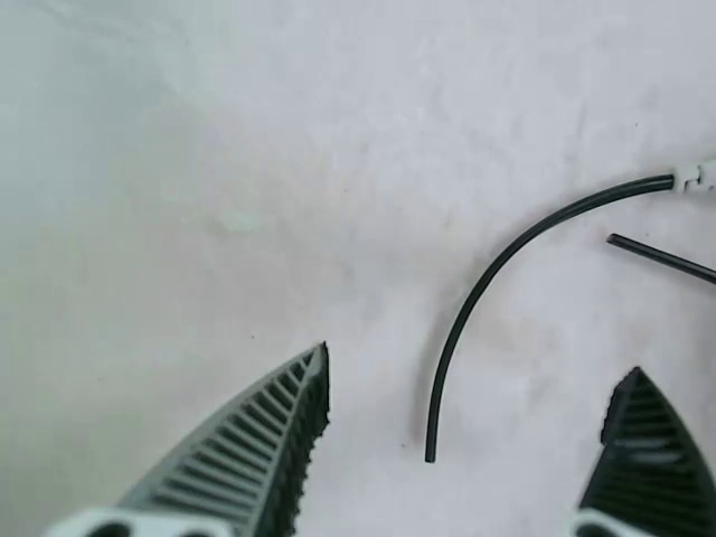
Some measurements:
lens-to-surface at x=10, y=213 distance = 6.6 inches
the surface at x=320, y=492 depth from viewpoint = 6.3 inches
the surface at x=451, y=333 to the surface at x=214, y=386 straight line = 3.0 inches
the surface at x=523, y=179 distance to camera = 6.3 inches
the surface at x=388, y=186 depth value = 6.3 inches
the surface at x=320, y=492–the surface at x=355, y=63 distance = 5.4 inches
